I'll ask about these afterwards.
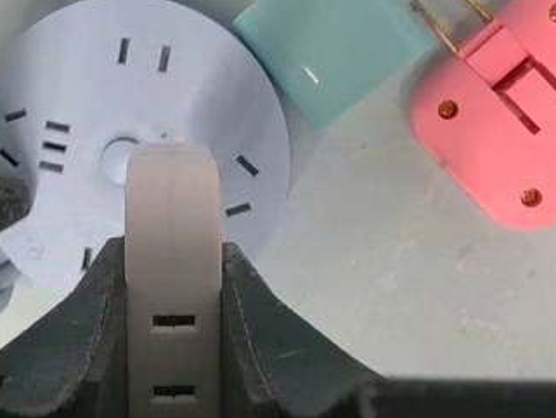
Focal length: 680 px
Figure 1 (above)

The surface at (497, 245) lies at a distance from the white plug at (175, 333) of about 5.7 inches.
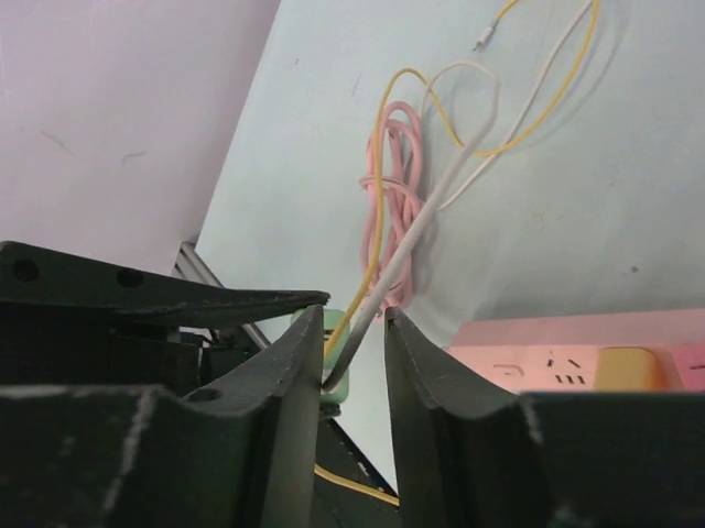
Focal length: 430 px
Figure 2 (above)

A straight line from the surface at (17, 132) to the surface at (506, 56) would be 23.1 inches long.
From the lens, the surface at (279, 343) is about 4.2 inches away.
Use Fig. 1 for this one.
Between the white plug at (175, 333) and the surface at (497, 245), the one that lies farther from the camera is the surface at (497, 245).
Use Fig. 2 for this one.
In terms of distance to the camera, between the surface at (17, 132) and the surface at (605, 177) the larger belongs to the surface at (17, 132).
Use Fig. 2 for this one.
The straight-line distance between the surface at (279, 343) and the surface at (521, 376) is 8.4 inches.
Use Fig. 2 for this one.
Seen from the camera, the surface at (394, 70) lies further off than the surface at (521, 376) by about 6.5 inches.
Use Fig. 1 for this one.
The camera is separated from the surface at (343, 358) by 3.5 inches.
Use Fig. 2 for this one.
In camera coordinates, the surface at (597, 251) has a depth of 10.9 inches.
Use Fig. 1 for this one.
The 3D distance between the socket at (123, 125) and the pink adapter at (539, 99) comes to 4.8 inches.
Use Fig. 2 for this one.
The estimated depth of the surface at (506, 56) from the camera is 13.6 inches.
